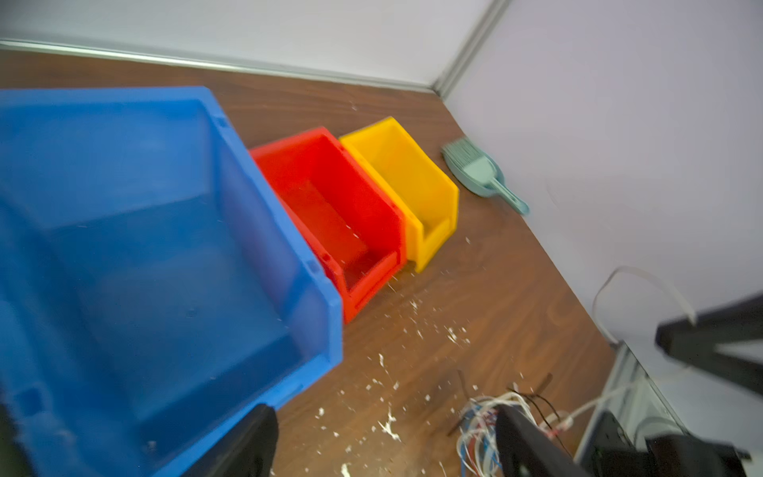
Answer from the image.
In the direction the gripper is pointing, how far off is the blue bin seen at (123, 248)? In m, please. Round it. 0.16 meters
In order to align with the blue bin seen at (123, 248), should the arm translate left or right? Left
